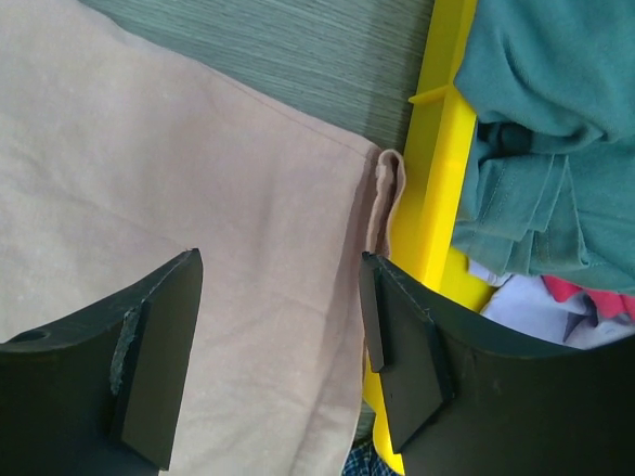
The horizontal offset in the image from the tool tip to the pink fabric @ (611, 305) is 7.8 inches to the right.
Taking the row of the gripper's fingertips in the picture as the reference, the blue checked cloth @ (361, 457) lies below it.
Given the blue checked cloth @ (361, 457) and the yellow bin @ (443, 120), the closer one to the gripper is the yellow bin.
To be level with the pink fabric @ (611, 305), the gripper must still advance 1.6 inches.
